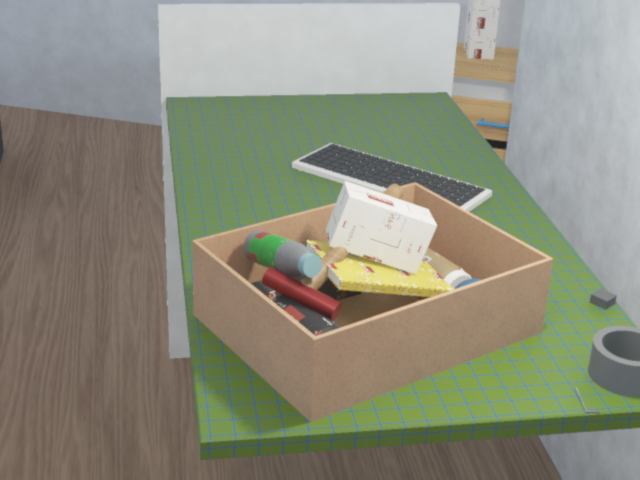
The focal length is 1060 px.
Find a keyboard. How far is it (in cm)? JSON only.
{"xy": [385, 174], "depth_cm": 195.9}
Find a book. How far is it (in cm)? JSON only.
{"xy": [380, 275], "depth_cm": 144.5}
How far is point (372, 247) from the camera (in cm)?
146.2
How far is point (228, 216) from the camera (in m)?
1.81
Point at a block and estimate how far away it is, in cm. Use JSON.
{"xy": [603, 299], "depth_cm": 157.3}
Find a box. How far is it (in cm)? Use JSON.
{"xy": [380, 227], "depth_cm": 145.2}
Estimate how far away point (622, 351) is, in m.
1.45
